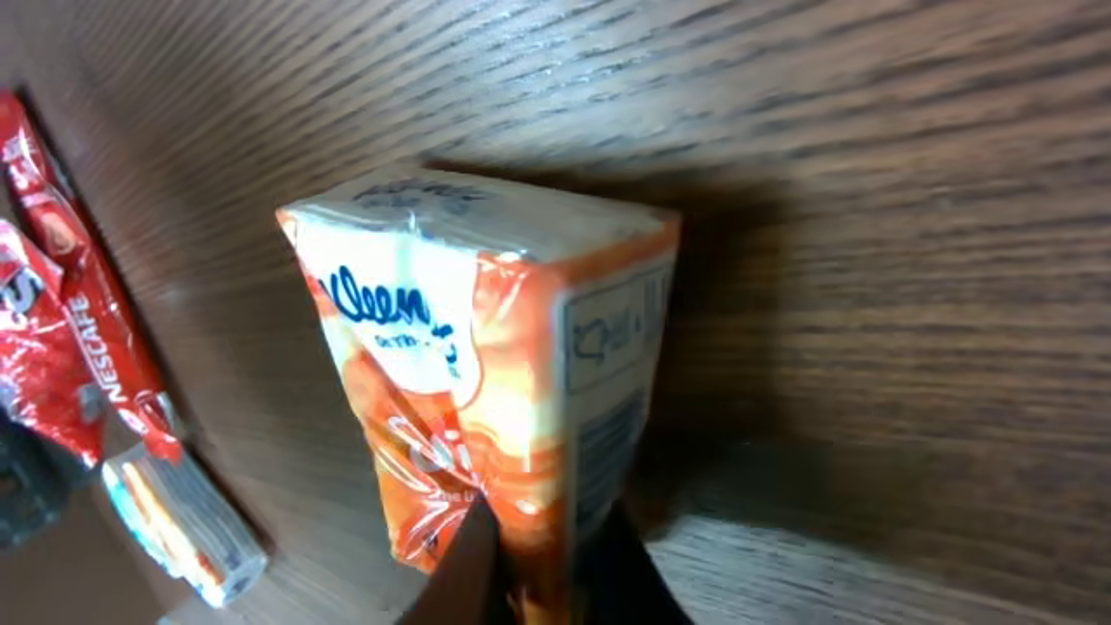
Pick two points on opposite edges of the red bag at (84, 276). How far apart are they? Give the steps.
Real size ≈ 2.1 cm
Edges: (61, 287), (109, 266)
Size in pixels = √((109 - 61)² + (287 - 266)²) = 52 px
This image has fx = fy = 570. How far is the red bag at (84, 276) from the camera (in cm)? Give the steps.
Distance from the camera = focal length · real size / size in pixels = 570 · 2.1 / 52 = 23.0 cm
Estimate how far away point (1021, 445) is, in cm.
6.0
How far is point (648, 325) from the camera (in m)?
0.07
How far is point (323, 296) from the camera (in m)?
0.08
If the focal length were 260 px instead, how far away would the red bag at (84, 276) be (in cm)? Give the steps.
Distance from the camera = focal length · real size / size in pixels = 260 · 2.1 / 52 = 10.5 cm
